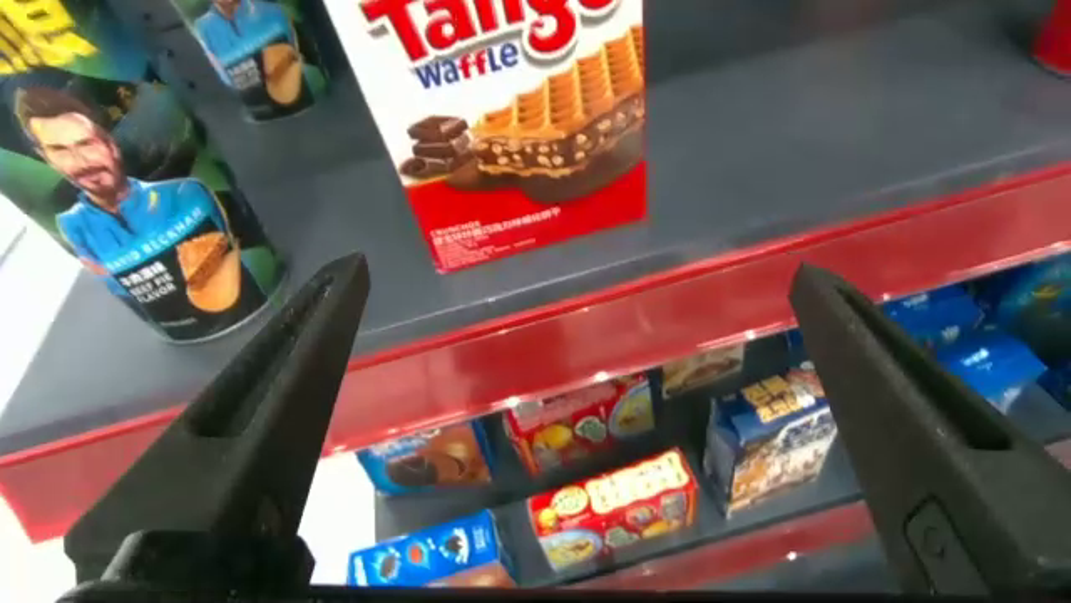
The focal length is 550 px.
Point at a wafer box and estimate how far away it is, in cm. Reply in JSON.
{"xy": [527, 126], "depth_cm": 19.8}
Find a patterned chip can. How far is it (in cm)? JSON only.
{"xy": [143, 250], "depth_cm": 20.9}
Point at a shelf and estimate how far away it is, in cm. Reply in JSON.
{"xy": [804, 134], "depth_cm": 26.1}
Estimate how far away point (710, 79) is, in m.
0.308
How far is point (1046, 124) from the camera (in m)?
0.233
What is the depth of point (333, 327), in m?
0.106
